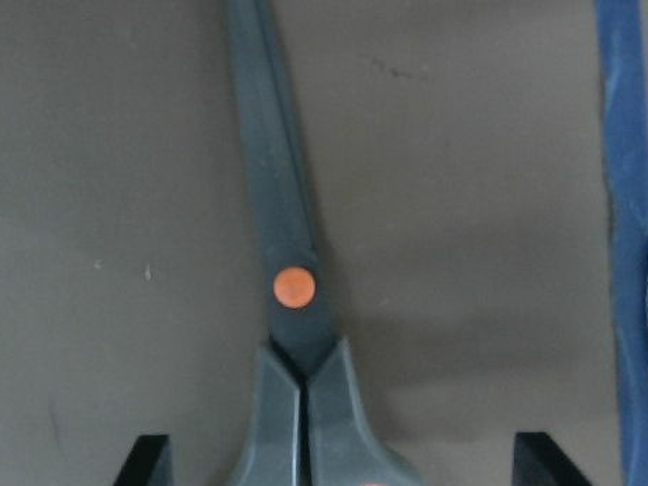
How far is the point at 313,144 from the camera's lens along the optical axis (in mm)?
166

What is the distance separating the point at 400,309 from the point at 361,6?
0.076 meters

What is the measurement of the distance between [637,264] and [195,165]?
0.116 m

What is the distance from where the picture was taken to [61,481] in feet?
0.608

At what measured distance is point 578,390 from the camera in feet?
0.594

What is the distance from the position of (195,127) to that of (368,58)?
0.046 metres

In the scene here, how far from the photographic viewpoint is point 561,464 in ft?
0.411

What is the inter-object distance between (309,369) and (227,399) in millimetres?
26

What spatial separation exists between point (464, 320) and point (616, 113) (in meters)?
0.063

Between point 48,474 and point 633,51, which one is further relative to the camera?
point 48,474

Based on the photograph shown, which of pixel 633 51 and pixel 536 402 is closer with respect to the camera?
pixel 633 51

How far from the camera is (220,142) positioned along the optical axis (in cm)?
16.5

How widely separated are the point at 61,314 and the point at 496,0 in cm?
13.6

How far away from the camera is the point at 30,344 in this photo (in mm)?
176

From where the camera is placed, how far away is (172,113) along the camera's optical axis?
0.536 feet

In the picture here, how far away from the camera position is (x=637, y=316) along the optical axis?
176mm

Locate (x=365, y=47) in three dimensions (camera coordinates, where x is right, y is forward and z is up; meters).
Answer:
(0.010, 0.161, 0.047)

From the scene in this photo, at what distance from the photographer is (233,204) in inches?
6.64

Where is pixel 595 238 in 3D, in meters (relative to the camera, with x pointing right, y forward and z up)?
(0.069, 0.172, 0.001)

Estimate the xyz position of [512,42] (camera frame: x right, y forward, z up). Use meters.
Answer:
(0.045, 0.161, 0.048)
